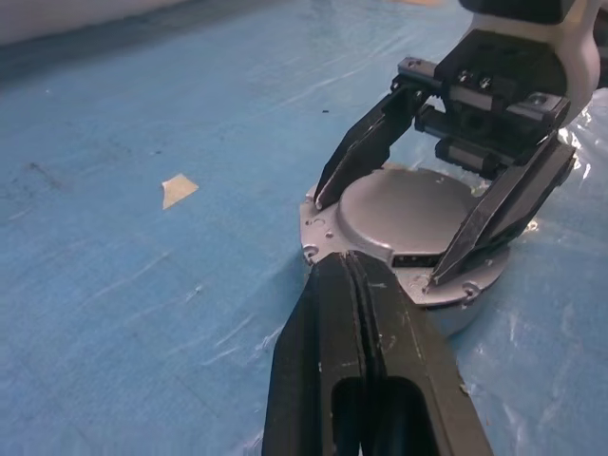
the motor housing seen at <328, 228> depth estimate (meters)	0.16
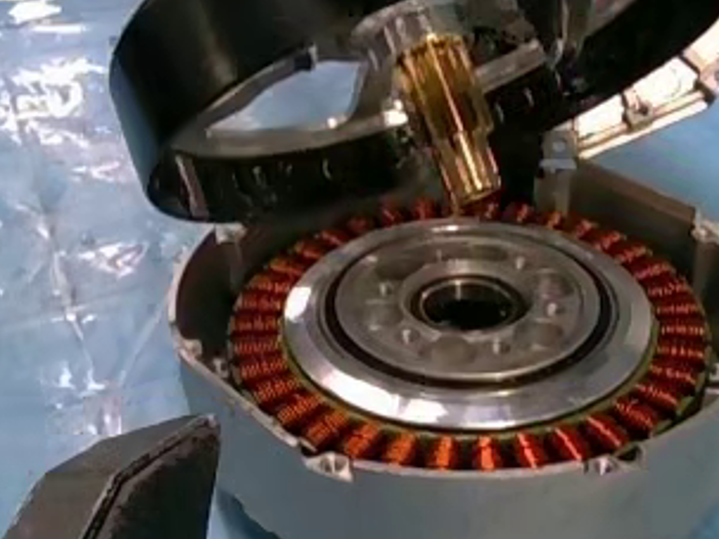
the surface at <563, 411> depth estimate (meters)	0.13
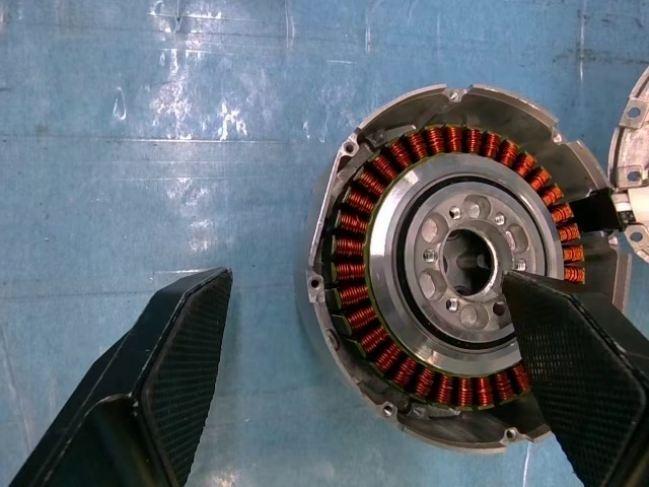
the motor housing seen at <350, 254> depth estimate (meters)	0.11
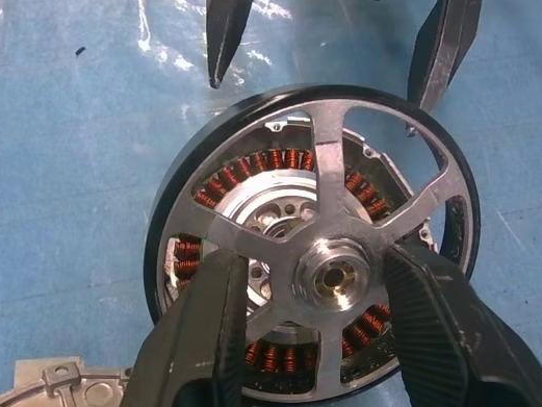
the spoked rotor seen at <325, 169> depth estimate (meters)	0.10
